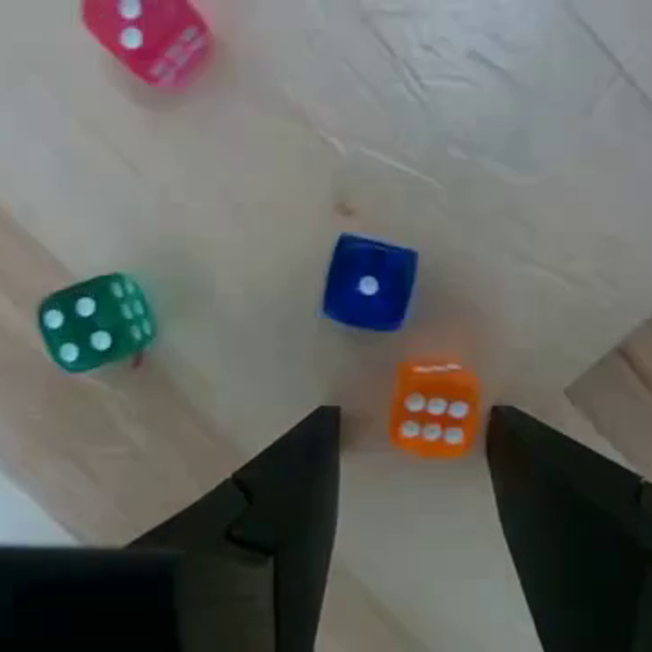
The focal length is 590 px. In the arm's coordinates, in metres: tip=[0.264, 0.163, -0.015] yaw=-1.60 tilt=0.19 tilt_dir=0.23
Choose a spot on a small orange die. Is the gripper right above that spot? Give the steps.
Small orange die: pixel (435, 406)
Going straight down, the gripper lands at: (418, 427)
Gap right in the image ≈ 0.003 m
Gap up in the image ≈ 0.007 m
Image right, in the arm's axes = (cos(yaw), sin(yaw)) = (cos(-1.60), sin(-1.60)) = (-0.029, -1.000)
Image up, in the arm's axes = (-sin(yaw), cos(yaw)) = (1.000, -0.029)
Move = gap right × image right + gap up × image up = 0.003 × (-0.029, -1.000) + 0.007 × (1.000, -0.029) = (0.007, -0.003) m
Goal = tip + move = (0.264, 0.163) + (0.007, -0.003) = (0.271, 0.160) m
Distance to move = √(0.007² + (-0.003)²) = 0.008 m
Lined up (within 0.02 m)? 0.008 < 0.02, so yes
